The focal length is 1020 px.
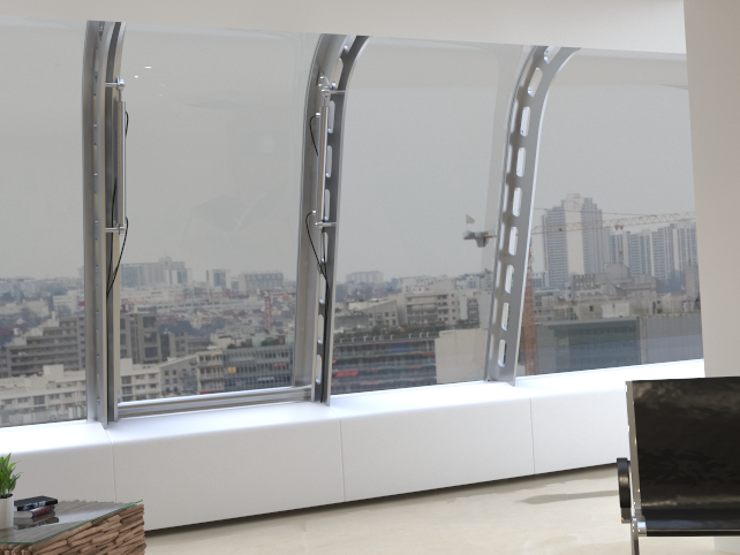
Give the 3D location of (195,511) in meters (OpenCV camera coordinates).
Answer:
(-1.12, 1.51, 6.53)

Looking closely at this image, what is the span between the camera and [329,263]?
6.99 meters

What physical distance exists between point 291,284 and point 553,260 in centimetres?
219

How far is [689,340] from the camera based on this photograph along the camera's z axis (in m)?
8.85

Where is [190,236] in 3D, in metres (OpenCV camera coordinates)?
(-1.19, -0.27, 6.79)

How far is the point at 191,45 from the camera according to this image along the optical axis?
20.8 ft

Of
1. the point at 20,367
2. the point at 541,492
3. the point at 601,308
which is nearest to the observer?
the point at 20,367

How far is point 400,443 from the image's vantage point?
7152 mm

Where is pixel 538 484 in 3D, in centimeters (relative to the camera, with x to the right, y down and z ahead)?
(124, 152, 747)

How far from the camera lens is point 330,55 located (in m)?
6.59

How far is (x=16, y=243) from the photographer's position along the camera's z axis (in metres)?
6.34

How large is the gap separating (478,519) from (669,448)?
194 centimetres

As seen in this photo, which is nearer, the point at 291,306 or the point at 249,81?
the point at 249,81

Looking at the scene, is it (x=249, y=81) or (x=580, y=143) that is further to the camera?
(x=580, y=143)

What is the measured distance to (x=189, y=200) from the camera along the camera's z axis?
6.73 m

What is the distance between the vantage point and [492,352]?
799 cm

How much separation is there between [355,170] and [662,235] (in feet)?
9.31

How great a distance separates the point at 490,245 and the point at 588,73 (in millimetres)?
1461

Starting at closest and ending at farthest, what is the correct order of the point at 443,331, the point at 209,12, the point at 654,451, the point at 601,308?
the point at 654,451, the point at 209,12, the point at 443,331, the point at 601,308

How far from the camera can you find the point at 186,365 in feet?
22.9

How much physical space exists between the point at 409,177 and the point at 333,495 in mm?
2307

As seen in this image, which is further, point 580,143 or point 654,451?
point 580,143

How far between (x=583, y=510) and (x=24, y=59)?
173 inches
